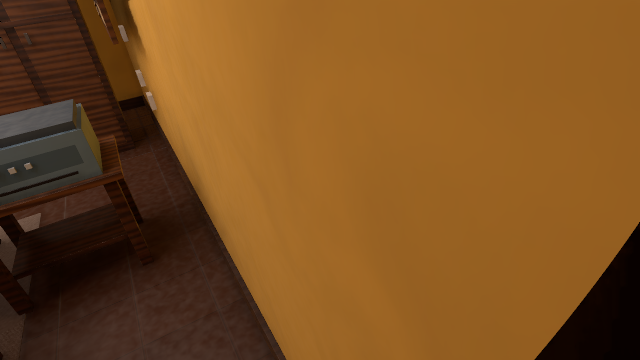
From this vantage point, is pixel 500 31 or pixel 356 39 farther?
pixel 356 39

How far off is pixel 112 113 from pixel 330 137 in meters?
3.419

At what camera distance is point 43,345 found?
1738 millimetres

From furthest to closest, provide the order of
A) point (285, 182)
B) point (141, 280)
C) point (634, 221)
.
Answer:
point (141, 280), point (285, 182), point (634, 221)

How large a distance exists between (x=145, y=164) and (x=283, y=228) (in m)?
2.824

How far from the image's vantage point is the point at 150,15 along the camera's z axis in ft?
4.736

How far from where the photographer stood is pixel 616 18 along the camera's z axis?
15.5cm

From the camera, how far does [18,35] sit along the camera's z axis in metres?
2.754

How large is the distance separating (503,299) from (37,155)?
1956mm

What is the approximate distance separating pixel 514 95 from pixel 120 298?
216.7 cm

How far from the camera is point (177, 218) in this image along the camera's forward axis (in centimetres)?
248.1

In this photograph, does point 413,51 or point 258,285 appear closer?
point 413,51

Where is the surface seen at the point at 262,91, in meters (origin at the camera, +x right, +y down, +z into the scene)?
(-0.089, -0.137, 0.584)

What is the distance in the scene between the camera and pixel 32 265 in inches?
74.93

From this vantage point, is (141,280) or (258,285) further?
(141,280)

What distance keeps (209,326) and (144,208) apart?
4.071ft

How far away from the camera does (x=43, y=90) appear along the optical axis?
2978mm

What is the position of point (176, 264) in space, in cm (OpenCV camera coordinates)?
(-80.3, 47.3, 210.7)

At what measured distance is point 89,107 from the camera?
124.80 inches

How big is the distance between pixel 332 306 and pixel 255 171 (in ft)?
1.072

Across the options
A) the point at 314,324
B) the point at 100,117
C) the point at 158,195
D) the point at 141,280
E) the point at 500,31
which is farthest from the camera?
the point at 100,117

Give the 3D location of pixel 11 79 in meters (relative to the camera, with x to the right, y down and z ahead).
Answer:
(-2.329, -0.759, 2.840)

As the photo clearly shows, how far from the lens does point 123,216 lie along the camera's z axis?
6.382 feet
